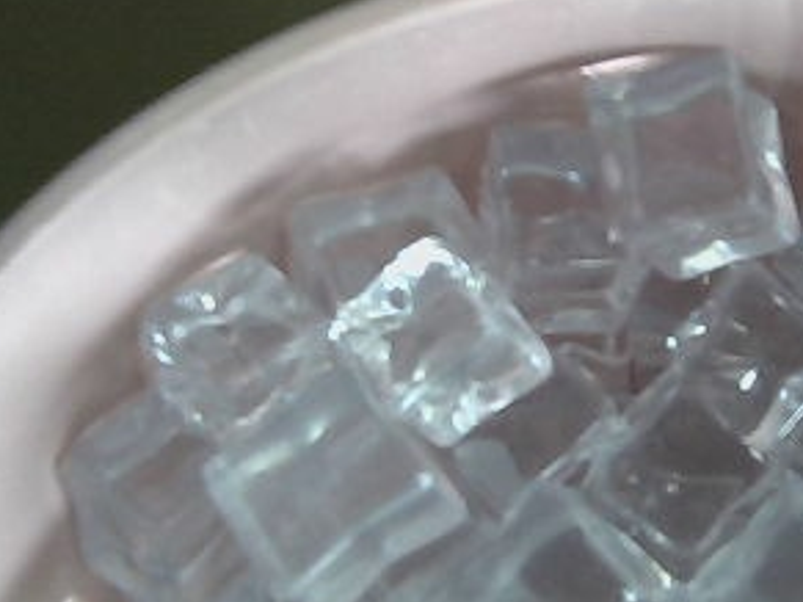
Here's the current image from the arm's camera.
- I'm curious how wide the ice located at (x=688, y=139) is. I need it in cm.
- approximately 2.3 centimetres
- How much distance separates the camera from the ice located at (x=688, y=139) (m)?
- approximately 0.160 metres
